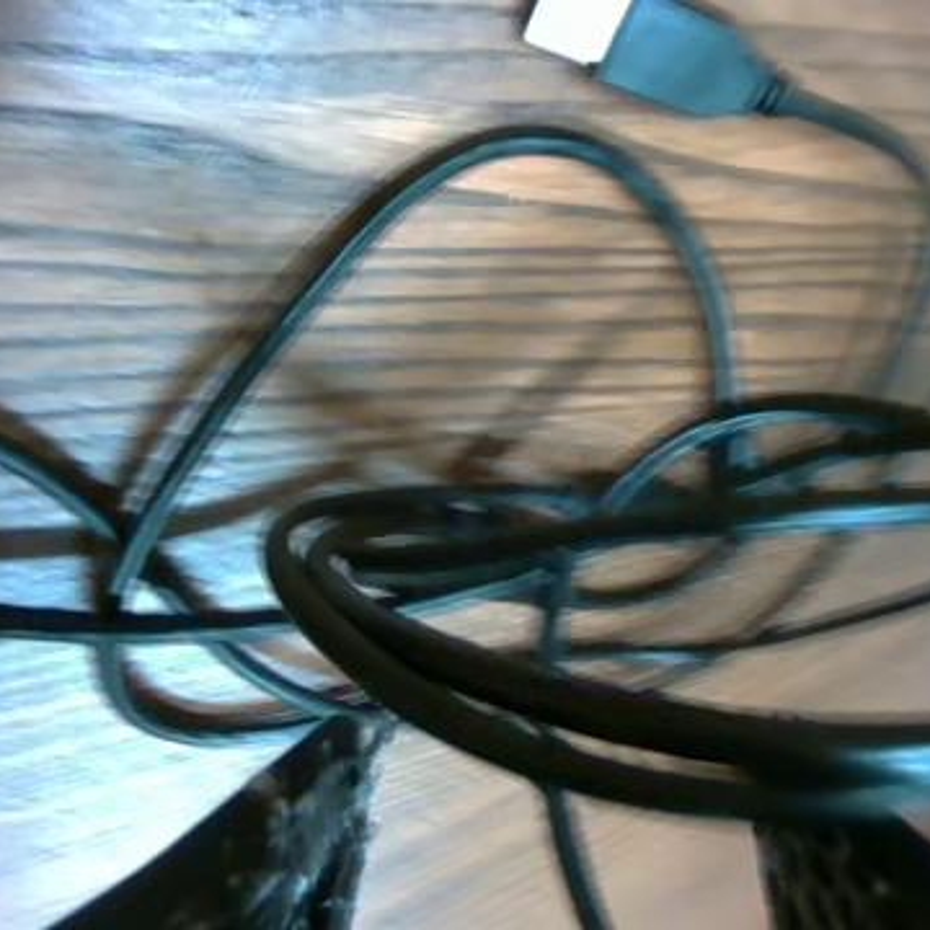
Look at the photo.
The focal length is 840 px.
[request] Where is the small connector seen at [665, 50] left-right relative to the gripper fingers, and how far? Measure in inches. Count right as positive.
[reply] +0.6
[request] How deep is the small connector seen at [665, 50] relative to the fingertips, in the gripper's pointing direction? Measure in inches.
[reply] 3.1
